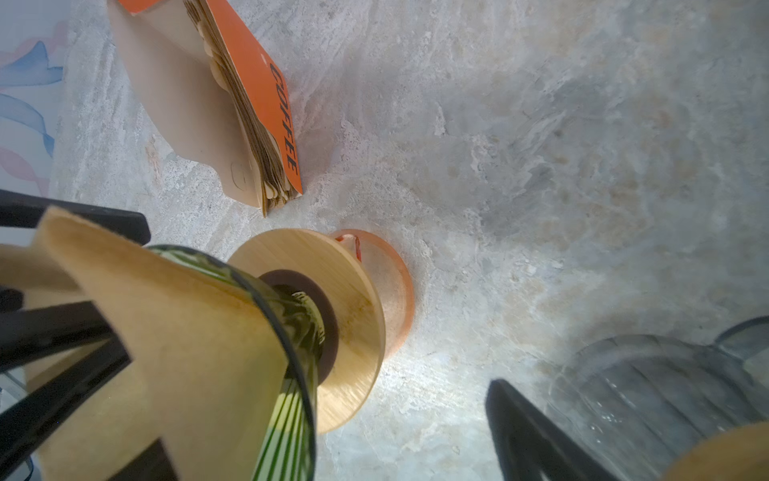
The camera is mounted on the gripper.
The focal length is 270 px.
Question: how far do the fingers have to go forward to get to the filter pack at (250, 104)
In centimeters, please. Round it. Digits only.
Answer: 13

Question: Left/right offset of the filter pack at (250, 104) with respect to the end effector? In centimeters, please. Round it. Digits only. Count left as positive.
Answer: 7

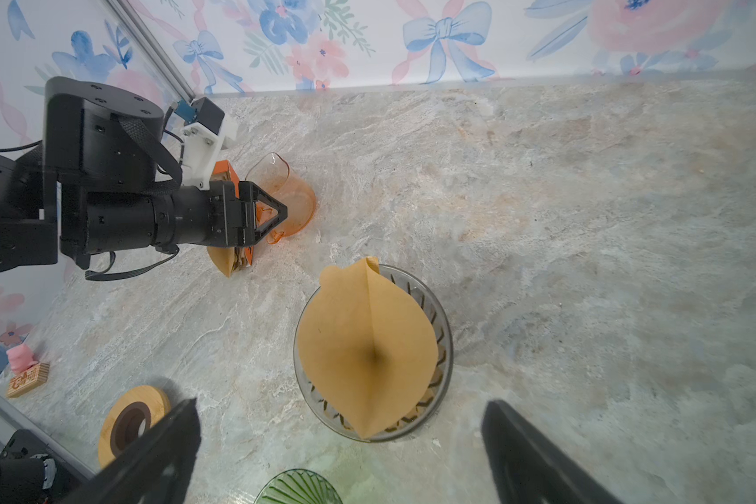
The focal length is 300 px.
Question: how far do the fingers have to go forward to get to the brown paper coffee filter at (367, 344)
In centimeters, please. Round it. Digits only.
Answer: 13

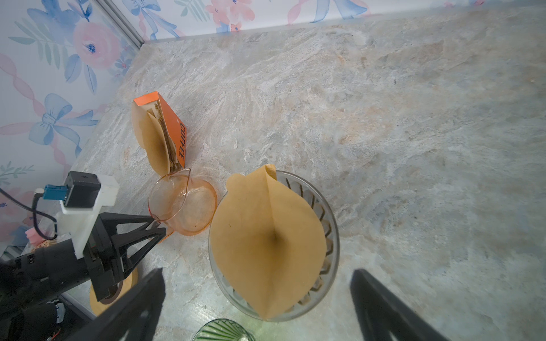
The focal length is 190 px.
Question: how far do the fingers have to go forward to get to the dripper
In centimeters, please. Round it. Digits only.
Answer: 6

